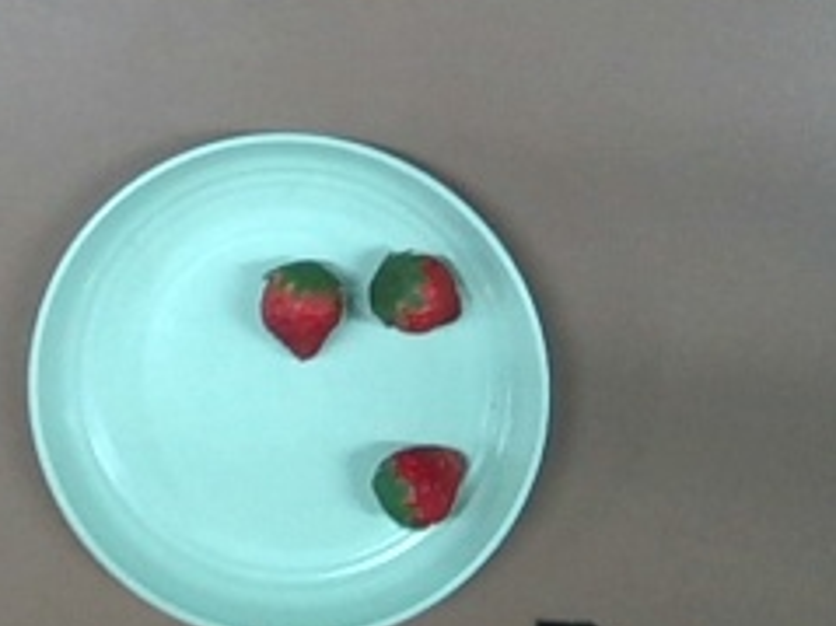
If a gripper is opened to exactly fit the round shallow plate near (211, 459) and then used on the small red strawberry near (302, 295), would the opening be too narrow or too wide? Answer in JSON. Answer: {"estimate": "too wide"}
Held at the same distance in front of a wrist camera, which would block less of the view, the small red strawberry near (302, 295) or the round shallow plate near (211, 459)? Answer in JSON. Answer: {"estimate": "the small red strawberry"}
